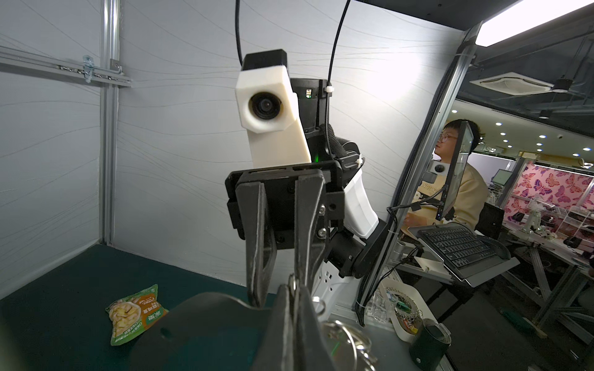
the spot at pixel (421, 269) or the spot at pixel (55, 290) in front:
the spot at pixel (55, 290)
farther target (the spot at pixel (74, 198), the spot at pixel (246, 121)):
the spot at pixel (74, 198)
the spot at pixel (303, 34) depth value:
607mm
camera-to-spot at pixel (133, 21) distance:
665mm
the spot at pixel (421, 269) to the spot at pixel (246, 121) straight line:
1359mm
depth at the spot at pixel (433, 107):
613mm
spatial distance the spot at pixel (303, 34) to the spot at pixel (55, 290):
982mm
